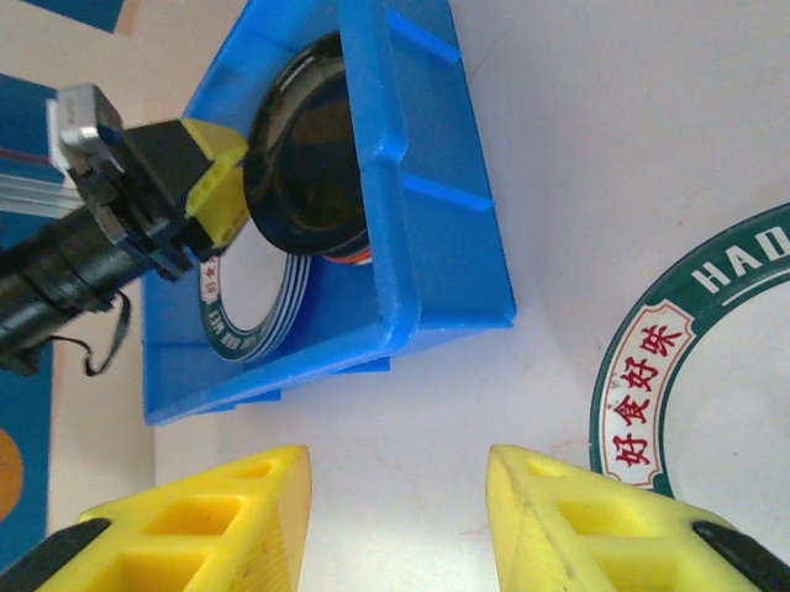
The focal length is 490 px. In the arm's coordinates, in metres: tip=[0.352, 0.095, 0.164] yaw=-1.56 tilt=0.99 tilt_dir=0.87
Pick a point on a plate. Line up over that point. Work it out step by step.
Plate: at (689, 416)
Going straight down, the gripper lands at: (678, 412)
Offset right in the image ~ 0.003 m
Offset up in the image ~ -0.001 m
Image right, in the arm's axes = (cos(yaw), sin(yaw)) = (cos(-1.56), sin(-1.56)) = (0.011, -1.000)
Image up, in the arm's axes = (-sin(yaw), cos(yaw)) = (1.000, 0.011)
Move = offset right * image right + offset up * image up = 0.003 * (0.011, -1.000) + (-0.001) * (1.000, 0.011) = (-0.001, -0.003) m
New position = tip + move = (0.352, 0.095) + (-0.001, -0.003) = (0.351, 0.092) m
Distance to move = sqrt((-0.001)**2 + (-0.003)**2) = 0.003 m
Lined up before the move (within 0.02 m)? 0.003 < 0.02, so yes
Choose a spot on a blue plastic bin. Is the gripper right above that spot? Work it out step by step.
Blue plastic bin: at (435, 286)
Going straight down, the gripper lands at: (678, 412)
Offset right in the image ~ -0.072 m
Offset up in the image ~ 0.051 m
Image right, in the arm's axes = (cos(yaw), sin(yaw)) = (cos(-1.56), sin(-1.56)) = (0.011, -1.000)
Image up, in the arm's axes = (-sin(yaw), cos(yaw)) = (1.000, 0.011)
Move = offset right * image right + offset up * image up = -0.072 * (0.011, -1.000) + 0.051 * (1.000, 0.011) = (0.050, 0.073) m
New position = tip + move = (0.352, 0.095) + (0.050, 0.073) = (0.402, 0.168) m
Distance to move = sqrt(0.050**2 + 0.073**2) = 0.088 m
Lined up (within 0.02 m)? 0.088 >= 0.02, so no
